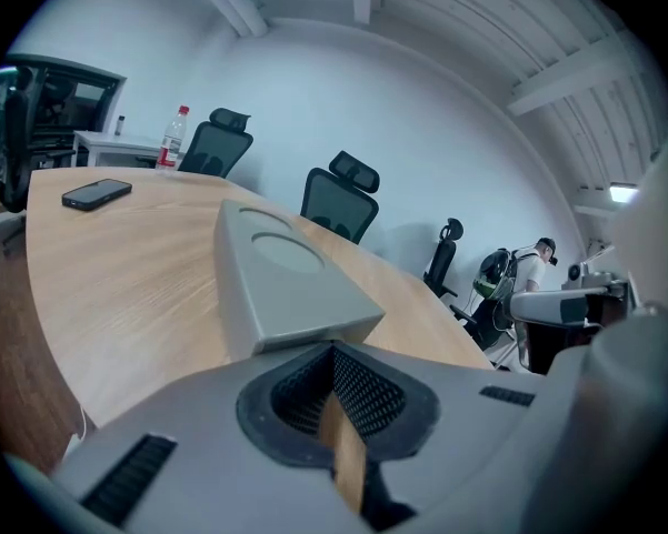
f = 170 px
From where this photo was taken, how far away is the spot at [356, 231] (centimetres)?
It's roughly 111.7 cm from the lens.
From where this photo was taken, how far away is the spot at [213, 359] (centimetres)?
It's roughly 10.2 cm from the lens.
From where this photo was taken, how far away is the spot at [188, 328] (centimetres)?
It's roughly 10.8 cm from the lens.
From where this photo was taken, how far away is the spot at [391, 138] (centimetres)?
It's roughly 125.0 cm from the lens.
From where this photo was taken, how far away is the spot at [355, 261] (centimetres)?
It's roughly 52.7 cm from the lens.
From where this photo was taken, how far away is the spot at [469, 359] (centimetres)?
It's roughly 29.5 cm from the lens.
